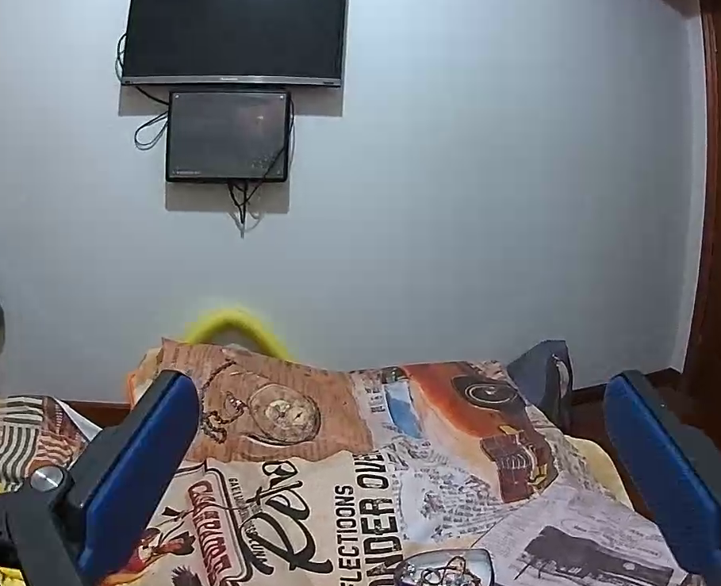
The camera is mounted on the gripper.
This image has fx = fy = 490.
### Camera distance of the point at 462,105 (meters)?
About 1.63 m.

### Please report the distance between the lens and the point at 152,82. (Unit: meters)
Depth: 1.35 m.

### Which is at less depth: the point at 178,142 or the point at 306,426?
Closer: the point at 306,426

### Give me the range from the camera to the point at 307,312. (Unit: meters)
Maybe 1.69 m.

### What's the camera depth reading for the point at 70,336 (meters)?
Maybe 1.53 m.

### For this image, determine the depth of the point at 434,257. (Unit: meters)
Roughly 1.73 m.

